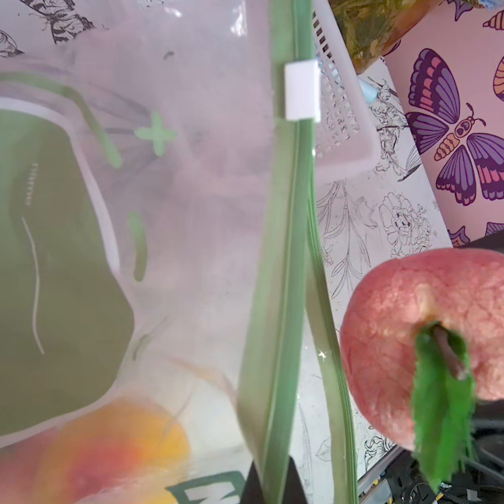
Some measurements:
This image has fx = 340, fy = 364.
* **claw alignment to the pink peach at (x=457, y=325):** Right: 5.5cm and up: 3.1cm.
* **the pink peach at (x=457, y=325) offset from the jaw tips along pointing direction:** 2.4cm.
